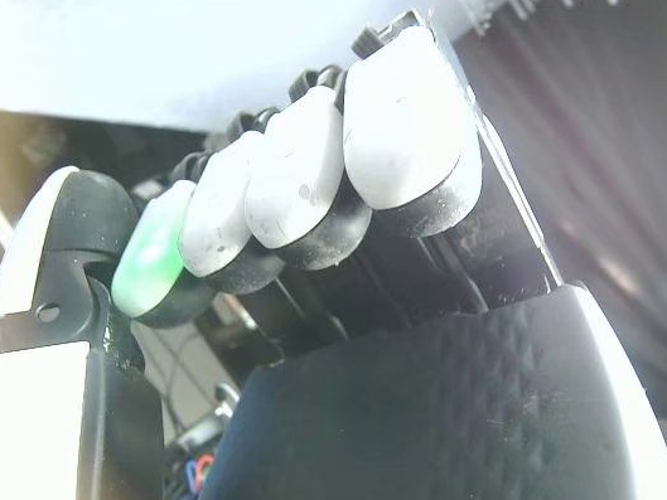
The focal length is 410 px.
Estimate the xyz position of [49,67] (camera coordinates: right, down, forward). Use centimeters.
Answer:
(-19.5, -12.6, 29.7)

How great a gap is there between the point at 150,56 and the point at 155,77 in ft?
0.093

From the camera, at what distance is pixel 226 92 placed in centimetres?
45.6

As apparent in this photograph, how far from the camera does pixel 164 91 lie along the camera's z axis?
1.298 feet

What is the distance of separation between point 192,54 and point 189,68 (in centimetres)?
1.7

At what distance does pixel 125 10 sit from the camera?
29.1 centimetres

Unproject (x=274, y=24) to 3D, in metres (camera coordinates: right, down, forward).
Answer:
(-0.054, -0.209, 0.396)

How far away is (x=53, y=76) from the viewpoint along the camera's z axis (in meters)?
0.307

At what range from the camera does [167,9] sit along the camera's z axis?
0.311 m

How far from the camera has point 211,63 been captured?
1.308 ft

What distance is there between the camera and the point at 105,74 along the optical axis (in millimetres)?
335

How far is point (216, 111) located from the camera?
18.90 inches

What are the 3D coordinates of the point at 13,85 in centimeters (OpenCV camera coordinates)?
(-21.7, -11.2, 29.3)

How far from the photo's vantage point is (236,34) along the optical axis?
0.380 meters

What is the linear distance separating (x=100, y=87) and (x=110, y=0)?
8.5 centimetres

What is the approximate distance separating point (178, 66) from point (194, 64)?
0.052 ft
